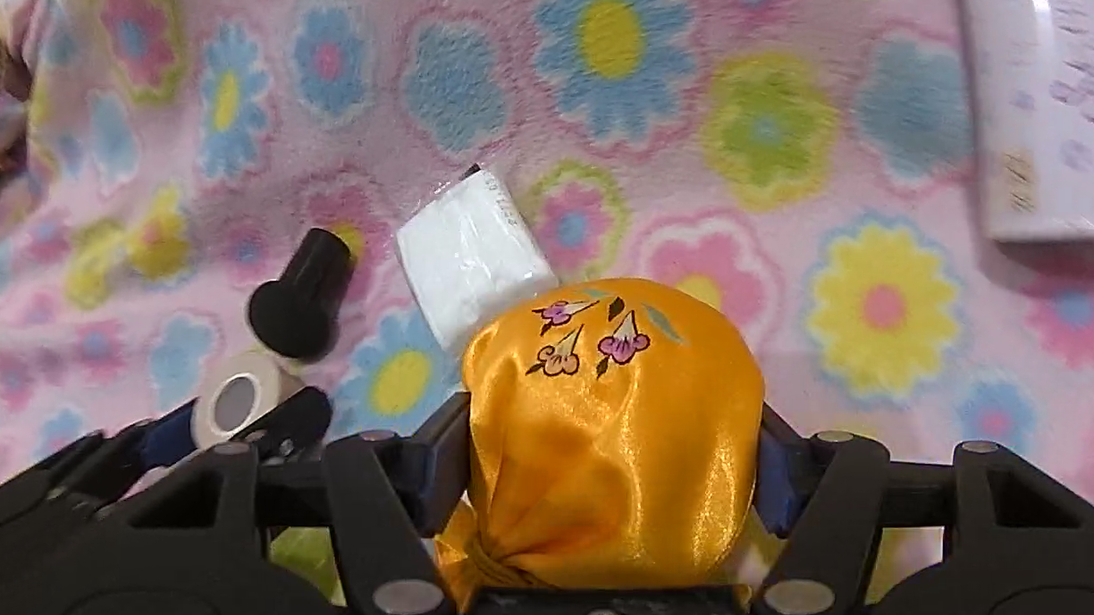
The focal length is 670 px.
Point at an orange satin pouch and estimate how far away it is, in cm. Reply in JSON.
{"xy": [610, 442], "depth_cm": 10.6}
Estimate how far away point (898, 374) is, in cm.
19.1
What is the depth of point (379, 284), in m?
0.276
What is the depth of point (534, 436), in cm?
11.1
